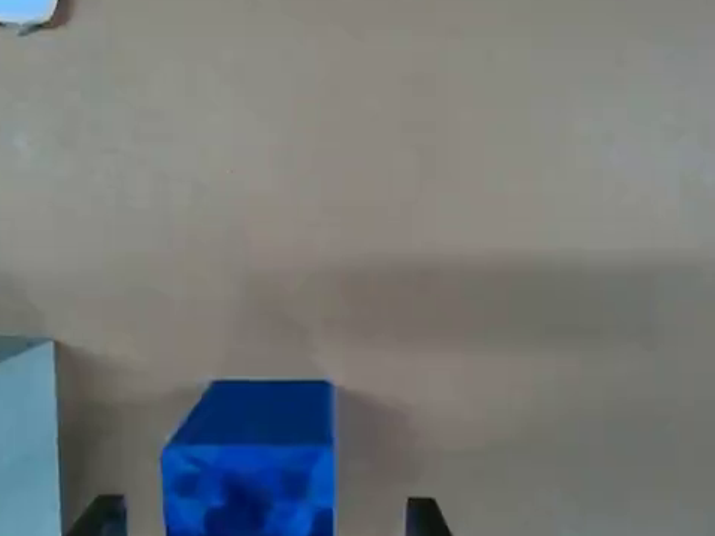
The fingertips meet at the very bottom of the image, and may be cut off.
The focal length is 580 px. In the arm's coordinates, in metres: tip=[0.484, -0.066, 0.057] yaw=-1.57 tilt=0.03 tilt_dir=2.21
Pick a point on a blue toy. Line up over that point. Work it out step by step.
Blue toy: pixel (248, 500)
Going straight down, the gripper lands at: (269, 514)
Gap right in the picture ≈ -0.004 m
Gap up in the picture ≈ 0.009 m
Picture right, in the arm's axes = (cos(yaw), sin(yaw)) = (cos(-1.57), sin(-1.57)) = (0.001, -1.000)
Picture up, in the arm's axes = (-sin(yaw), cos(yaw)) = (1.000, 0.001)
Move = gap right * picture right + gap up * picture up = -0.004 * (0.001, -1.000) + 0.009 * (1.000, 0.001) = (0.009, 0.004) m
Target = tip + move = (0.484, -0.066) + (0.009, 0.004) = (0.493, -0.062) m
Distance to move = sqrt(0.009^2 + 0.004^2) = 0.010 m
Lined up to begin with (within 0.02 m)? 0.010 < 0.02, so yes
